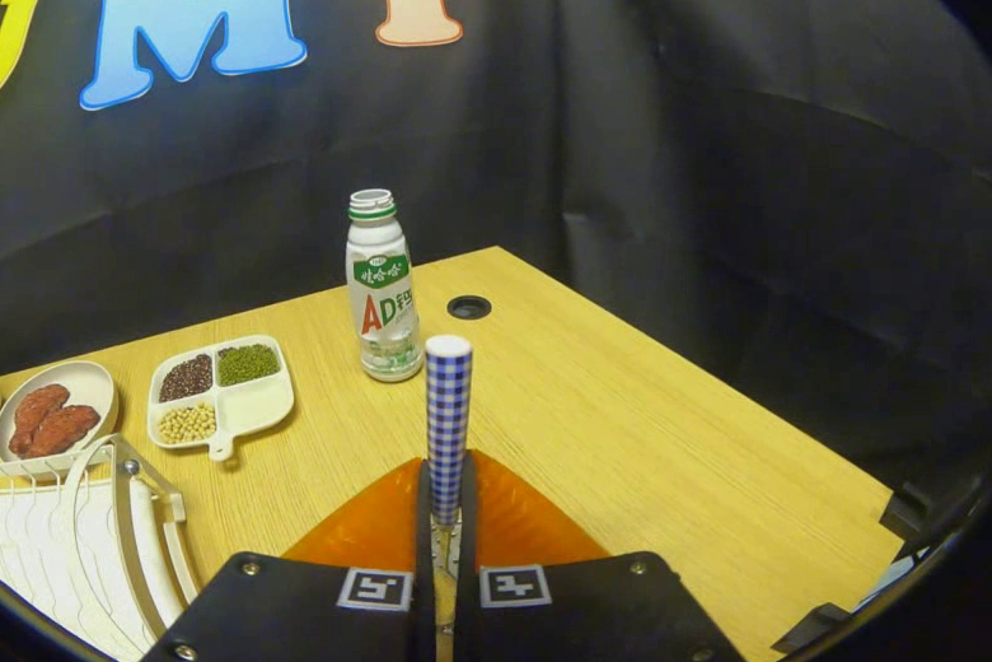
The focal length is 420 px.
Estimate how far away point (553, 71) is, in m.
0.725
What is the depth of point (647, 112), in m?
0.647
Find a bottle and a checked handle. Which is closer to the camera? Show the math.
Bottle: at (382, 287), depth ~ 33.9 cm
Checked handle: at (449, 410), depth ~ 10.4 cm
Depths: 10.4 < 33.9
Closer: checked handle
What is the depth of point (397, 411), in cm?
36.3
